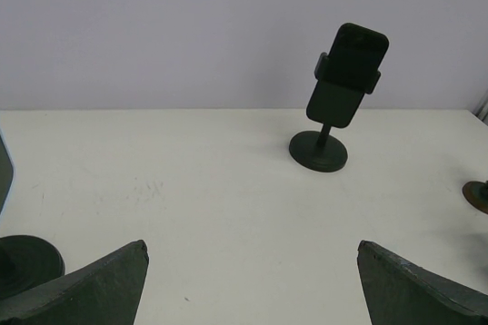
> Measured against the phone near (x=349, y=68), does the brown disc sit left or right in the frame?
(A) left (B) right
B
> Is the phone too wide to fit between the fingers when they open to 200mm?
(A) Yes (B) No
B
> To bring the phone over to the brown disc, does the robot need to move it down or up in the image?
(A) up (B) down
B
